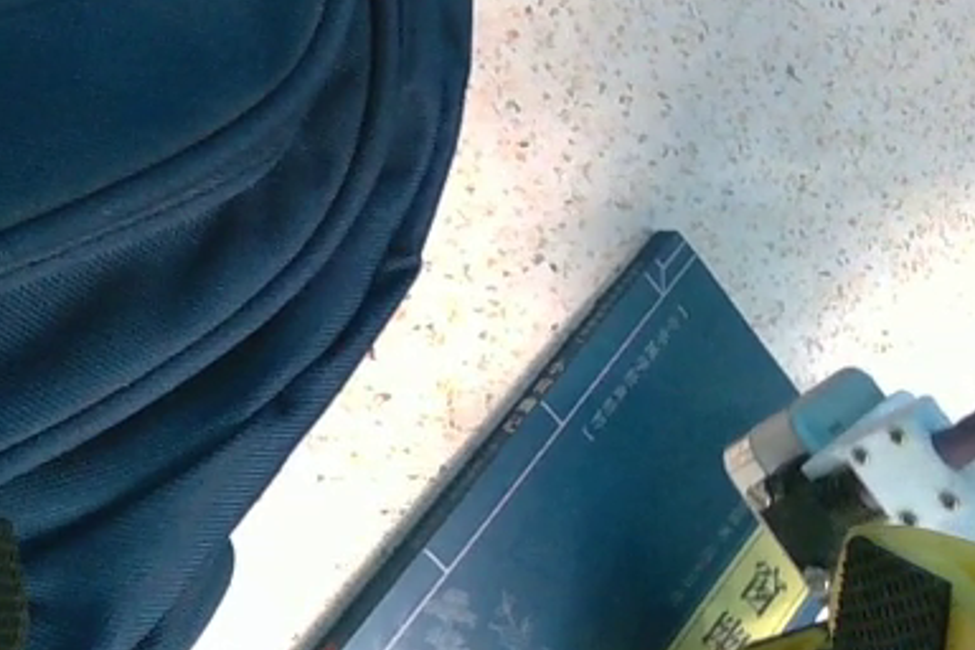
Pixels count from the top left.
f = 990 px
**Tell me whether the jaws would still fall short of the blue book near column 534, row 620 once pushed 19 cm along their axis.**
No.

